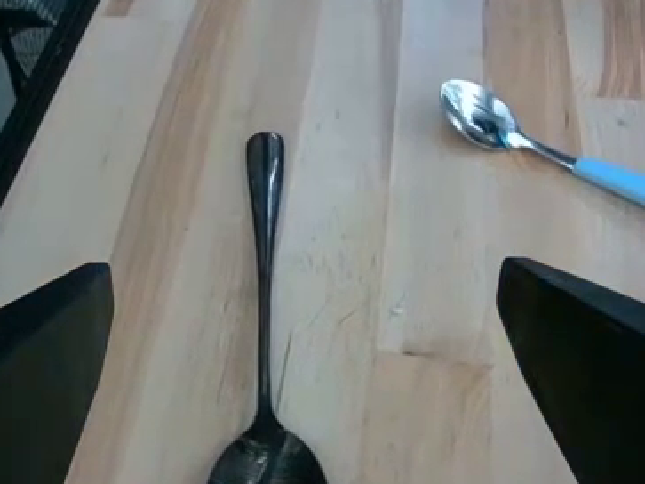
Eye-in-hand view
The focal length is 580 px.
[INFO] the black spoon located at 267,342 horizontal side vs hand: left
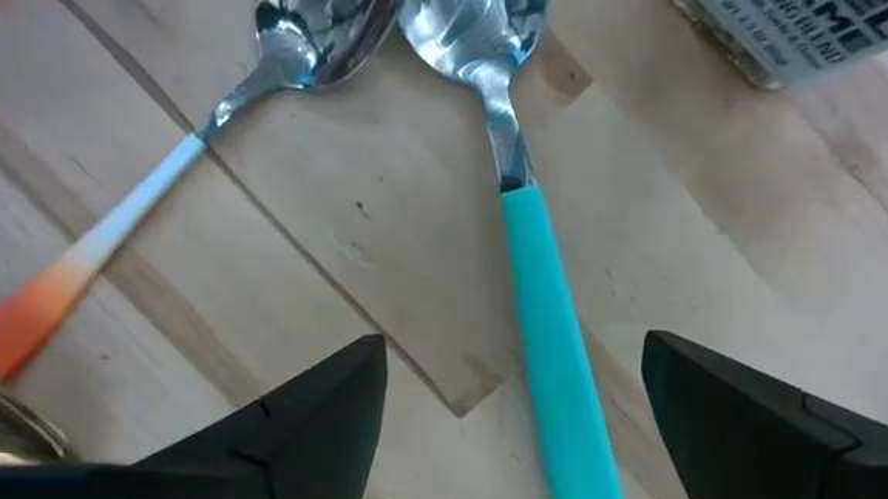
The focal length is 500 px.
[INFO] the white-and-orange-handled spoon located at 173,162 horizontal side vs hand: left
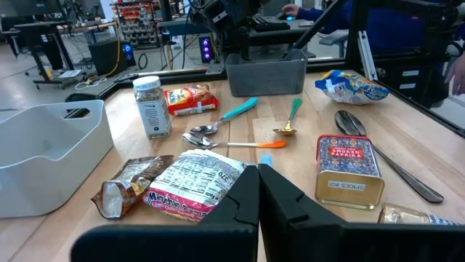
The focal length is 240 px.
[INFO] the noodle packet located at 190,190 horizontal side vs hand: left
